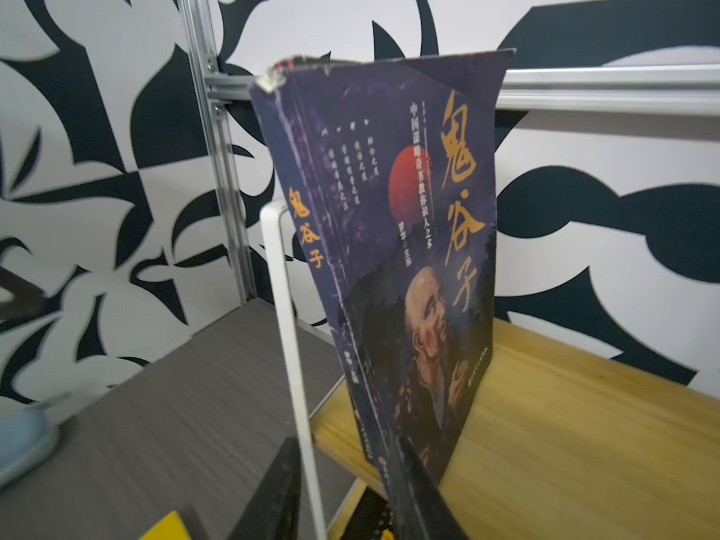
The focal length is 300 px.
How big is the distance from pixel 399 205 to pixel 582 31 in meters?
0.266

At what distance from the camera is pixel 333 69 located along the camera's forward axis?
0.102 m

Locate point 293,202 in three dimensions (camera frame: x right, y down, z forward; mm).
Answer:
(-24, -22, 106)

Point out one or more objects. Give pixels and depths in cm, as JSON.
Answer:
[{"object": "purple gold-calligraphy book", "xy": [406, 261], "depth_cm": 15.1}, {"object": "frame post", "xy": [290, 327], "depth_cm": 16.4}, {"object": "shelf", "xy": [590, 421], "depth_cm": 22.4}]

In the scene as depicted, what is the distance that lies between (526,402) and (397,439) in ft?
0.631

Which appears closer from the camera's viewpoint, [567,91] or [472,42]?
[567,91]

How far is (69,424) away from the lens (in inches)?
16.50

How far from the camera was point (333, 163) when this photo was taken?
108 millimetres

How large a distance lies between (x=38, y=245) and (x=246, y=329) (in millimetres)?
327

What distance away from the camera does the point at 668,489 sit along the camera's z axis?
0.622ft

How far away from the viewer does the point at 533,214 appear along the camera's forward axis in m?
0.345

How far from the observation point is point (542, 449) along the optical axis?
205 mm

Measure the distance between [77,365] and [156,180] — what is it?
318mm

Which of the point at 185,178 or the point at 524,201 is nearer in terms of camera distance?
the point at 524,201

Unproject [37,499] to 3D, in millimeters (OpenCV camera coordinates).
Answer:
(-388, 258, 342)

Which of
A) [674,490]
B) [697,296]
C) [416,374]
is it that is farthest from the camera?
[697,296]

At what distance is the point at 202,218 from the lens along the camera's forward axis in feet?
1.946

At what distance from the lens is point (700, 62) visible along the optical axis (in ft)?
0.792
